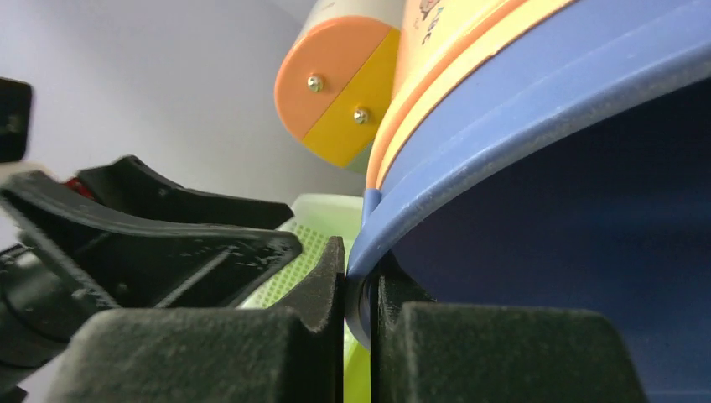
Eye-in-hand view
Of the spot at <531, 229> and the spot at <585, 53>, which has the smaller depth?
The spot at <585, 53> is nearer.

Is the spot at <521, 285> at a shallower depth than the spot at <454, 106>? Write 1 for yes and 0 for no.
0

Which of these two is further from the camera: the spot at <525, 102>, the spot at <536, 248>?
The farther one is the spot at <536, 248>.

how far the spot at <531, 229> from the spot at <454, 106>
~5.5 inches

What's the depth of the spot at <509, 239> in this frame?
Depth: 8.0 inches.

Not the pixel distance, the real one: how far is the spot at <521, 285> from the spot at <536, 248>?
Just about 0.9 inches.

